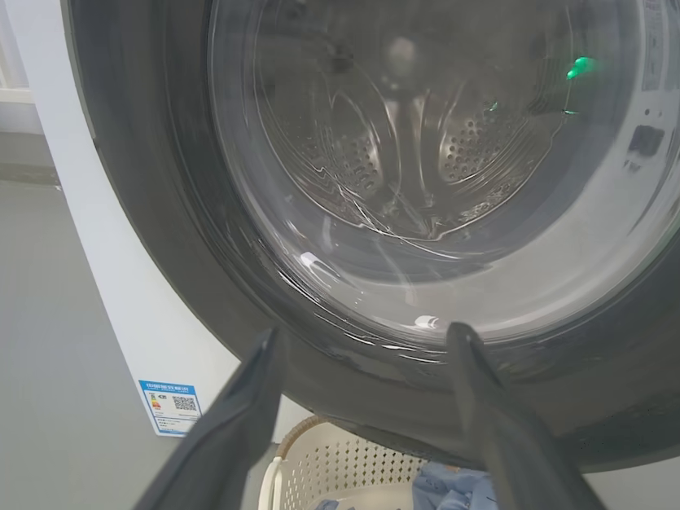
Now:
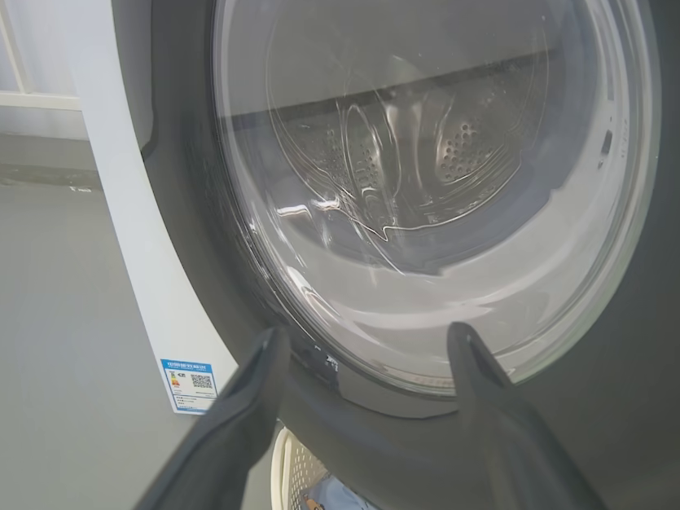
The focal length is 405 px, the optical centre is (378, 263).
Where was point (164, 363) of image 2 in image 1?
[143, 384]
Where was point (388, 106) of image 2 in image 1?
[387, 101]
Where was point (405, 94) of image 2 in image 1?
[407, 88]
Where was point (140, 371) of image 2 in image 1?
[122, 387]
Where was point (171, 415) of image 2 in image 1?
[153, 437]
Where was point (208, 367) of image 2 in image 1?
[191, 388]
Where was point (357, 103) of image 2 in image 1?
[352, 98]
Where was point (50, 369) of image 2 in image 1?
[26, 384]
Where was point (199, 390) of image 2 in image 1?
[182, 412]
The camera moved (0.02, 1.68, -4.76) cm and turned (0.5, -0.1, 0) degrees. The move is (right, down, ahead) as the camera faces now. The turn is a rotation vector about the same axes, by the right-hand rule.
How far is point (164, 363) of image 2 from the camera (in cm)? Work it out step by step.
Same point in image 1: (143, 384)
Lens distortion: small
Without the rotation = (143, 384) rotated by (-0.5, 0.1, 0) degrees = (143, 388)
Parallax in y = 388 - 363 = 25 px
Pixels from centre = 388 - 263 = 125 px
Depth = (focal length * move down - pixels from centre * move ahead) / parallax = (405 * 1.68 - 125 * (-4.76)) / 25 = (680.4 - (-595)) / 25 = 1275.4 / 25 = 51.0 cm
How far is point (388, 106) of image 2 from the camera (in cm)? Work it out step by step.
Same point in image 1: (387, 101)
Lens distortion: small
Without the rotation = (387, 101) rotated by (-0.5, 0.1, 0) degrees = (388, 105)
Parallax in y = 105 - 106 = -1 px, too small to triangulate
Estimated depth ≈ 36.9 cm
